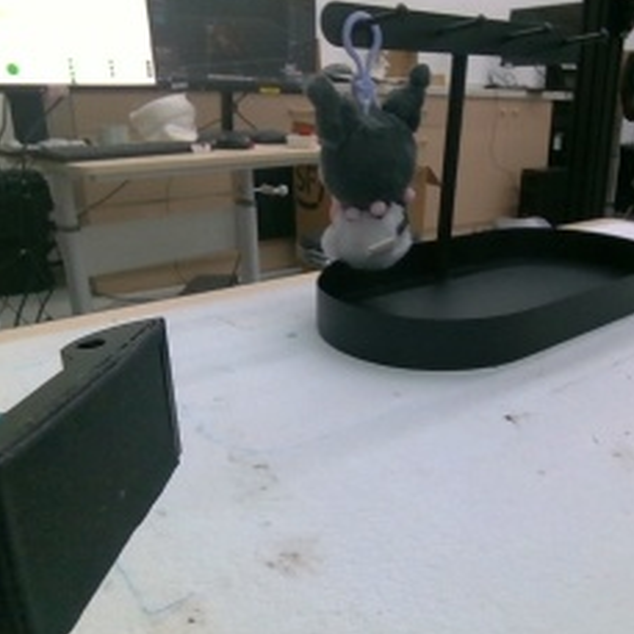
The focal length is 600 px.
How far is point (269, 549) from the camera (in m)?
0.20
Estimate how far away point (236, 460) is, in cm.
24.5
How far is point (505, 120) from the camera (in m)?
3.36
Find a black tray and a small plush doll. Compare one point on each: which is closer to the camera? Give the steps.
Black tray: pixel (488, 294), depth: about 45.9 cm
Small plush doll: pixel (366, 131), depth: about 37.1 cm
Comparison: 37.1 < 45.9
Closer: small plush doll
